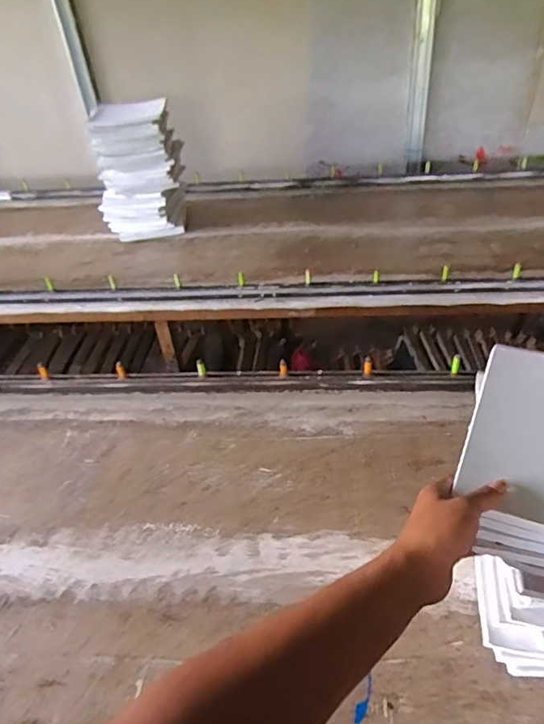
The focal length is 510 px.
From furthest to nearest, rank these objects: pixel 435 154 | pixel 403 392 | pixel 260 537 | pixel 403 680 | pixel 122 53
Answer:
pixel 435 154 > pixel 122 53 > pixel 403 392 > pixel 260 537 > pixel 403 680

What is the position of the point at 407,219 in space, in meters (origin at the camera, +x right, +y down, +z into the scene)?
(0.441, -0.462, 1.640)

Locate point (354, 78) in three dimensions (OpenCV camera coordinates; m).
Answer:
(0.301, -1.031, 1.863)

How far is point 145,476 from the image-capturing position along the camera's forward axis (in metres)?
0.959

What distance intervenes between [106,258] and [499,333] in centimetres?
136.7

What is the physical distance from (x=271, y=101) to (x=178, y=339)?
0.933 meters

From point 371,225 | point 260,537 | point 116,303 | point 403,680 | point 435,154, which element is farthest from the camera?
point 435,154

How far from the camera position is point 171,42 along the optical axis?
183.0 cm

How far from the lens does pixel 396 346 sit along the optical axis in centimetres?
187.0

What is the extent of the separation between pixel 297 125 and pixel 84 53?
2.626 ft

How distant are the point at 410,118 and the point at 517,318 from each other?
2.940 ft

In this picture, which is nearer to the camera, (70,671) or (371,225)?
(70,671)

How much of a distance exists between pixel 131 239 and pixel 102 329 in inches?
15.09

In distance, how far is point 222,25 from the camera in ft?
5.890

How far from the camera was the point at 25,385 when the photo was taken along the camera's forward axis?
3.813 ft

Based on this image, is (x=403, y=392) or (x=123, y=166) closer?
(x=403, y=392)

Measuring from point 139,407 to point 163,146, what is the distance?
80.6cm

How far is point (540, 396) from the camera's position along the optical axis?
590 millimetres

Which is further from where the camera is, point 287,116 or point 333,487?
point 287,116

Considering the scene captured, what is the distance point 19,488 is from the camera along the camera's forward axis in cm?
94.7

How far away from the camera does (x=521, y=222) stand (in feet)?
5.073

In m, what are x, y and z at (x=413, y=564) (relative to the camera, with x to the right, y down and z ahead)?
(0.113, 0.162, 0.397)

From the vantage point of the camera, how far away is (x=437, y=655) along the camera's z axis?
2.207 ft
